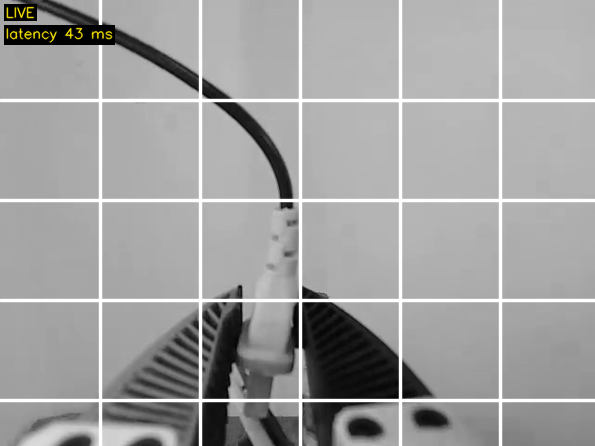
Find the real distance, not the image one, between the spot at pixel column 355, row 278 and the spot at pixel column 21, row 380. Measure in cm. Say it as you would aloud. Fifty-nine centimetres.
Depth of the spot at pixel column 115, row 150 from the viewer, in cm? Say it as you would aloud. Sixty-six centimetres.
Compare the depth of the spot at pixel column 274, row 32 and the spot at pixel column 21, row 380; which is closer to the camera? The spot at pixel column 274, row 32.
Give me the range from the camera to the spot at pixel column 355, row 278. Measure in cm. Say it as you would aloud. Sixty-seven centimetres.
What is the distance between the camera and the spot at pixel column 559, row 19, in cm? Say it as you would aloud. Fifty-seven centimetres.
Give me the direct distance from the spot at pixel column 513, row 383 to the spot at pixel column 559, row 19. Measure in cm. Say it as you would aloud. Fifty-four centimetres.
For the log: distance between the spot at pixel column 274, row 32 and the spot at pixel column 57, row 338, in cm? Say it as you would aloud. Sixty-one centimetres.
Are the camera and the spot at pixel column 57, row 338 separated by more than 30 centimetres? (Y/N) Y.
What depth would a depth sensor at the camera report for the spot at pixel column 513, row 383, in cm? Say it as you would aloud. Sixty-seven centimetres.
